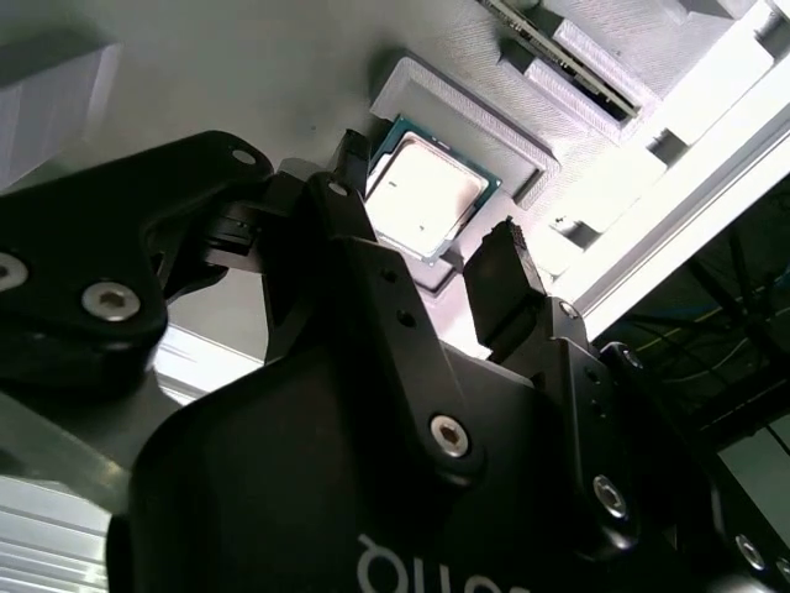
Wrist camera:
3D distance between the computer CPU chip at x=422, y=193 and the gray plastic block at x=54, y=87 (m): 0.099
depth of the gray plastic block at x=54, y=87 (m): 0.118
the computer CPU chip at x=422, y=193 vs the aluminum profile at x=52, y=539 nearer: computer CPU chip
